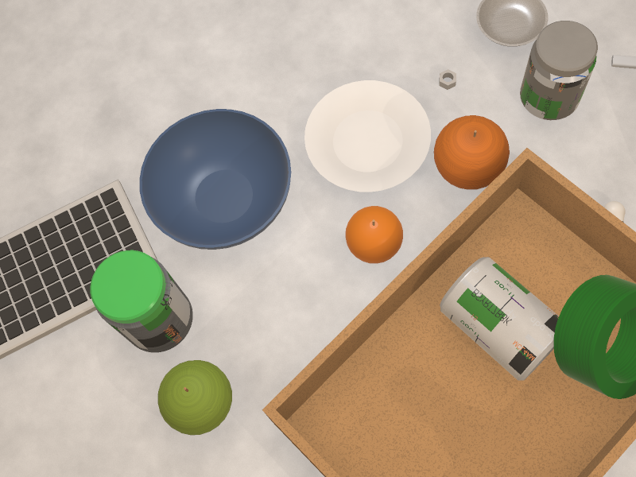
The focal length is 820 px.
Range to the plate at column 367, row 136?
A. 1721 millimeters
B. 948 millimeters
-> B.
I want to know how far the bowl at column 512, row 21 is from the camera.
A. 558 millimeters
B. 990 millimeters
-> B.
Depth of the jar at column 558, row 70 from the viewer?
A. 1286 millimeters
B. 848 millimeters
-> B.
